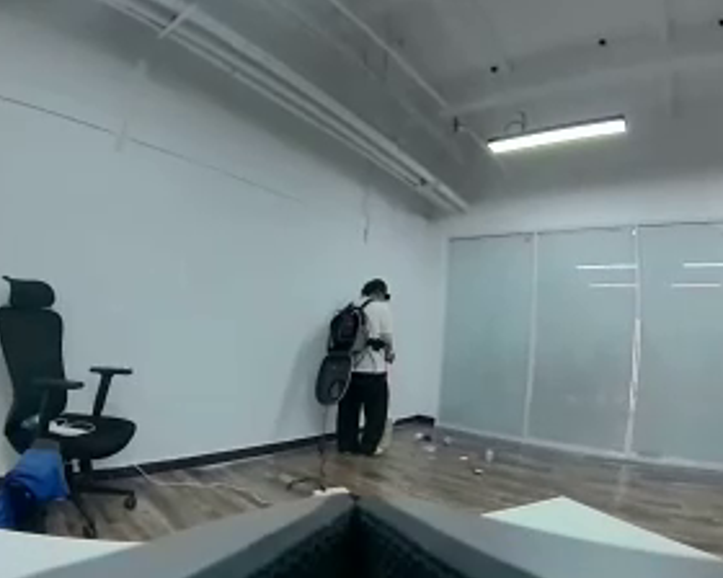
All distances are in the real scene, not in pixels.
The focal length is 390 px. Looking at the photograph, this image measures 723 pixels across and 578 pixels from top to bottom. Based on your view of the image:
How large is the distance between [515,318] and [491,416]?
1.20m

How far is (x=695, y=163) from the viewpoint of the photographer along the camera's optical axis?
3.40m

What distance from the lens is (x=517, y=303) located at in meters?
4.40

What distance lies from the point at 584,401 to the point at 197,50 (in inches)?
182.29

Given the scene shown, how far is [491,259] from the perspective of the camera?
470.0 cm

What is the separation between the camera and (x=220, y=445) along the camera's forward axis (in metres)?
2.65

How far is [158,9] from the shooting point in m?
1.82

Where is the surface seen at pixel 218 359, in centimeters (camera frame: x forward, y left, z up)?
(267.4, 103.6, -50.8)

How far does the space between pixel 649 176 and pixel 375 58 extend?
3.18 m

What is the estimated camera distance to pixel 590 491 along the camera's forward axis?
257.3 centimetres

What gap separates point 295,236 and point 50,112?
6.655ft

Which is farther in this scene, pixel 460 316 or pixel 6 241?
pixel 460 316

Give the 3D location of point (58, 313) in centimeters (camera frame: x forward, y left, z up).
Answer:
(182.0, 167.6, -11.7)

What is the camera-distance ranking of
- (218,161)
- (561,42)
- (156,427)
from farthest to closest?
(561,42)
(218,161)
(156,427)

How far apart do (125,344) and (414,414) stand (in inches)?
138.03

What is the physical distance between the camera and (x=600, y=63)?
3.07 m

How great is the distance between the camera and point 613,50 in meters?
3.00

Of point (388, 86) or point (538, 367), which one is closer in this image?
point (388, 86)

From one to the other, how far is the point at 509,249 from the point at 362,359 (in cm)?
246.0

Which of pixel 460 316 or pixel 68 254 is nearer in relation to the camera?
pixel 68 254

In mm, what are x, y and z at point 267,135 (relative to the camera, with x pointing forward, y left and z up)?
(3060, 769, 1274)

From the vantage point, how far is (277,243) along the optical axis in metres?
3.13

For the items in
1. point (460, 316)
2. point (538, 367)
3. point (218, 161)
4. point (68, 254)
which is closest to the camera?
point (68, 254)
